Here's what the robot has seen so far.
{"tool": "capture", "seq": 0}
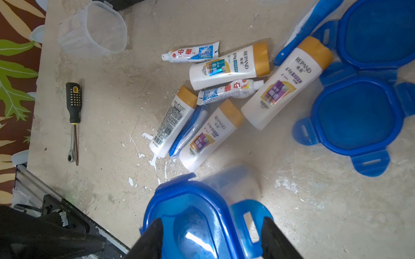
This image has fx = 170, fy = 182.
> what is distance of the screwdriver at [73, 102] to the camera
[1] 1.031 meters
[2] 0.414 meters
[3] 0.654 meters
2
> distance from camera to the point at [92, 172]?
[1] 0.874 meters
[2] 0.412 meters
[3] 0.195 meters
2
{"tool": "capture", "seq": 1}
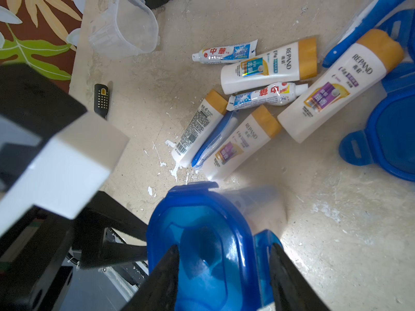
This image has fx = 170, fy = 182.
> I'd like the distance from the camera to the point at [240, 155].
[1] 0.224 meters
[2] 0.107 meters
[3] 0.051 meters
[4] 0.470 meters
1
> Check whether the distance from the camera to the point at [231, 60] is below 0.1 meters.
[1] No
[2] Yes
1
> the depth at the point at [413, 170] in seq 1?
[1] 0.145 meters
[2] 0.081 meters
1
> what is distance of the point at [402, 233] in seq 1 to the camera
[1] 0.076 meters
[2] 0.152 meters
2
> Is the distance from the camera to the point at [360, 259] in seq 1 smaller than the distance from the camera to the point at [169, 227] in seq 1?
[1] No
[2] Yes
1
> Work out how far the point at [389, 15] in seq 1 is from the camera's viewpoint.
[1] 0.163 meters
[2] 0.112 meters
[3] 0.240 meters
1
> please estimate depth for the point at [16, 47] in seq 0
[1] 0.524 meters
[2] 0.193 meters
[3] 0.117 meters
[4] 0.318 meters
1
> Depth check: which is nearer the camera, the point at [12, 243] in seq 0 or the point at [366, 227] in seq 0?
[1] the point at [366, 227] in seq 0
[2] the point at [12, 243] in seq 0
2
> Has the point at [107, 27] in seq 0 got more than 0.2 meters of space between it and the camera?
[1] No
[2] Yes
2
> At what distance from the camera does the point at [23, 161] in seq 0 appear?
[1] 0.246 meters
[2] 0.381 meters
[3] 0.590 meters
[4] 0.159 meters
3
